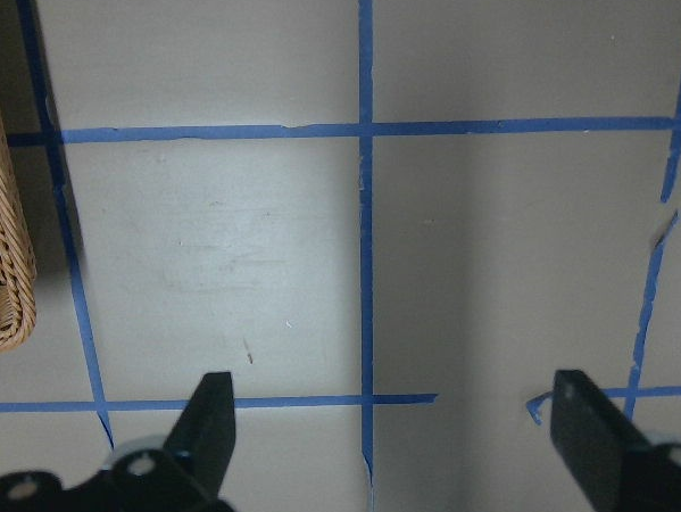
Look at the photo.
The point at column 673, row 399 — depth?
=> 471mm
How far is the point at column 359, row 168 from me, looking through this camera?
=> 406mm
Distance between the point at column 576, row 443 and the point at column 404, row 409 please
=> 360mm
